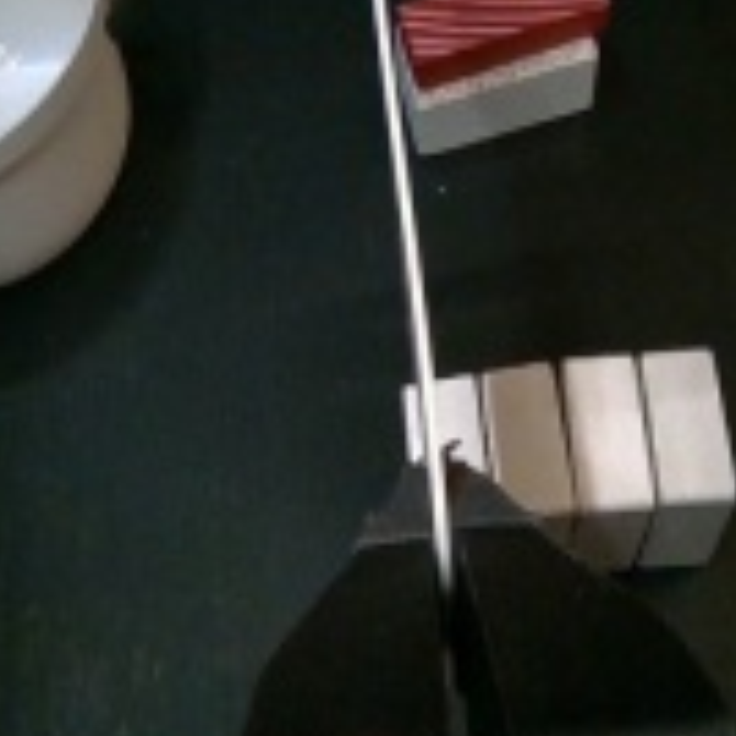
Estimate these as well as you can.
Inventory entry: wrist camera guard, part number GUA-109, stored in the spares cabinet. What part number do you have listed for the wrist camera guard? GUA-109
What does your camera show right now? A black gripper and a thin light rod are over a dark surface, with a row of pale blocks on the right, a red-topped white block at the top and part of a round white container at the upper left.
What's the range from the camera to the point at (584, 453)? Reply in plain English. Estimated at 232 mm.
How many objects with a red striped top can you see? One
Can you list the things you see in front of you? Round white container, red-and-white striped block, row of pale blocks, thin rod, black gripper
